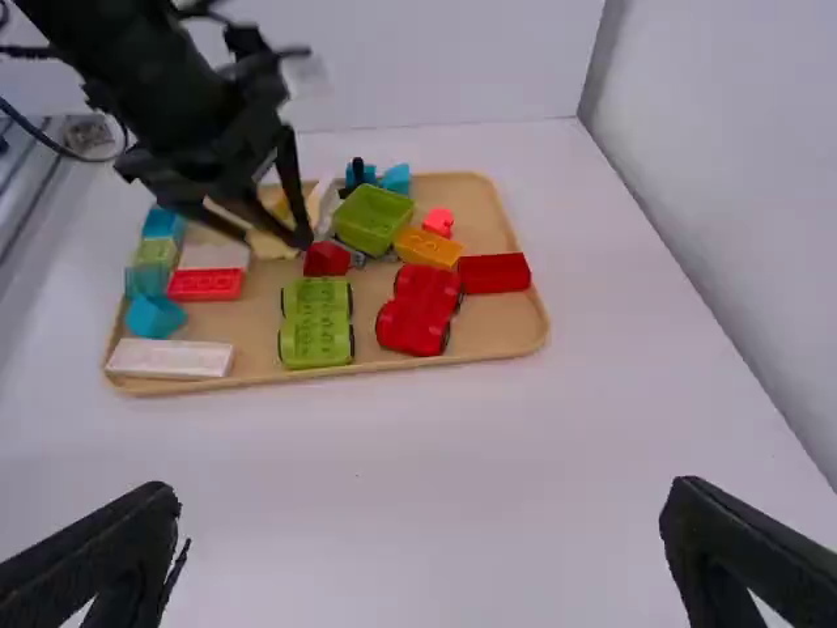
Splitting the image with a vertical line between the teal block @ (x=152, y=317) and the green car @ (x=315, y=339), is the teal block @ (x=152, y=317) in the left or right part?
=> left
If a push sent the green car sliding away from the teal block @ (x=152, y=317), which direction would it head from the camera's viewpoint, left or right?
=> right
